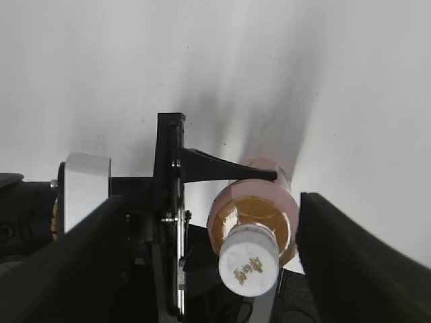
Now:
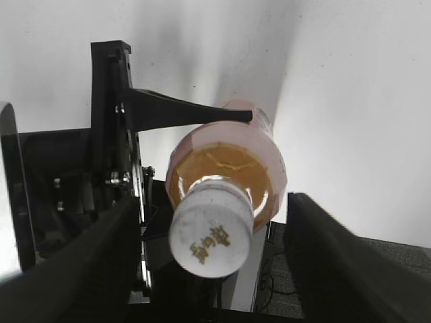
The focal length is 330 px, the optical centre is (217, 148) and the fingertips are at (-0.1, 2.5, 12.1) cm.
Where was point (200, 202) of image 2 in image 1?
[242, 239]
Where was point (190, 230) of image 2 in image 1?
[235, 258]
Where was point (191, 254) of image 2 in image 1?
[234, 277]
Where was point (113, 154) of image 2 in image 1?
[166, 198]
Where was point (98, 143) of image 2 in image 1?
[158, 189]
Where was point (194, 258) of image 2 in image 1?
[236, 280]
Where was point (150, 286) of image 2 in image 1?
[183, 313]
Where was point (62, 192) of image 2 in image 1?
[130, 226]
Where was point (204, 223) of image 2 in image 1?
[245, 254]
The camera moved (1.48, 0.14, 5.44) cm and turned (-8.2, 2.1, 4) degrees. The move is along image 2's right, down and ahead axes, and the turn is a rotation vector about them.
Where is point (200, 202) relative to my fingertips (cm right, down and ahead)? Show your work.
Same point in image 1: (242, 239)
Lens distortion: small
Without the rotation = (242, 239) rotated by (8.2, -2.1, -4) degrees = (234, 188)
Disparity in x = 234 - 200 = 34 px
Pixels from centre = 234 - 217 = 17 px
Depth = (focal length * move right - pixels from centre * move ahead) / disparity = (330 * 1.48 - 17 * 5.44) / 34 = (488.4 - 92.48) / 34 = 395.92 / 34 = 11.6 cm
Right of the camera = (x - centre x) * depth / focal length = (200 - 217) * 11.6 / 330 = -0.6 cm
Down from the camera = (y - centre y) * depth / focal length = (202 - 148) * 11.6 / 330 = 1.9 cm
From the fingertips = (right, down, depth) - fingertips = (-0.6, 1.9, 11.6) - (-0.1, 2.5, 12.1) = (-0.5, -0.6, -0.5) cm
Between the fingers? yes
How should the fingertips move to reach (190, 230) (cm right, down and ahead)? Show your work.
Same point in image 1: (235, 258)
Lens distortion: small
Without the rotation = (235, 258) rotated by (8.2, -2.1, -4) degrees = (228, 206)
Disparity in x = 228 - 190 = 38 px
Pixels from centre = 228 - 217 = 11 px
Depth = (focal length * move right - pixels from centre * move ahead) / disparity = (330 * 1.48 - 11 * 5.44) / 38 = (488.4 - 59.84) / 38 = 428.56 / 38 = 11.3 cm
Right of the camera = (x - centre x) * depth / focal length = (190 - 217) * 11.3 / 330 = -0.9 cm
Down from the camera = (y - centre y) * depth / focal length = (230 - 148) * 11.3 / 330 = 2.8 cm
From the fingertips = (right, down, depth) - fingertips = (-0.9, 2.8, 11.3) - (-0.1, 2.5, 12.1) = (-0.8, 0.3, -0.8) cm
Between the fingers? yes
